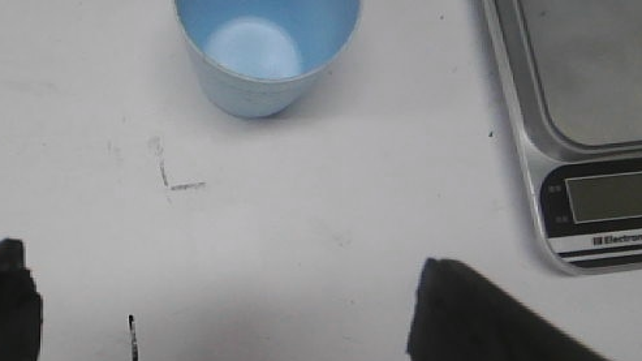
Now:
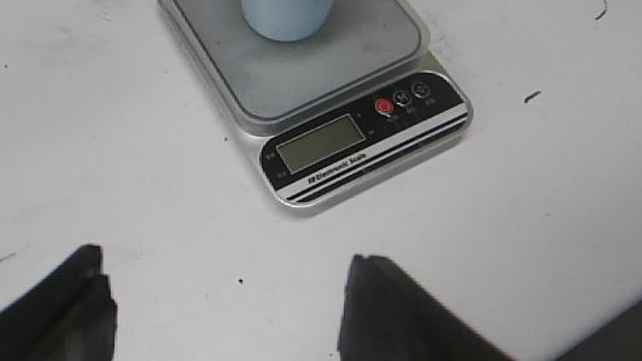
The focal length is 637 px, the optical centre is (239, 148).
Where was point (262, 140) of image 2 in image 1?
[551, 162]
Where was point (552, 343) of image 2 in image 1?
out of view
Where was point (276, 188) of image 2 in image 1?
[550, 234]
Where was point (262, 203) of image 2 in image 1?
[512, 237]
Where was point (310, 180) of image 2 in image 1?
[596, 241]
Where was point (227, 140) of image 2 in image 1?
[493, 136]
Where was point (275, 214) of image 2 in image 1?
[524, 256]
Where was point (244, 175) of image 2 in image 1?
[501, 191]
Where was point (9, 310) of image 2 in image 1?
on the gripper
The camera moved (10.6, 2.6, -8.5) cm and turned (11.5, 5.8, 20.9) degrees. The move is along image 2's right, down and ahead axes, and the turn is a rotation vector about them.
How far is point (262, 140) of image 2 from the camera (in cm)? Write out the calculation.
Match in image 1: (551, 162)
Lens distortion: small
Without the rotation = (551, 162) rotated by (-11.5, -5.8, -20.9) degrees = (485, 188)
Shift in x = 485 - 262 = 223 px
Pixels from centre = 485 - 239 = 246 px
Depth = (focal length * move right - pixels from centre * move ahead) / shift = (637 * 10.6 - 246 * (-8.5)) / 223 = (6752.2 - (-2091)) / 223 = 8843.2 / 223 = 39.7 cm
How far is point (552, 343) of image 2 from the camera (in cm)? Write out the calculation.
Match in image 1: out of view, so can't triangulate
Depth ~ 36.6 cm
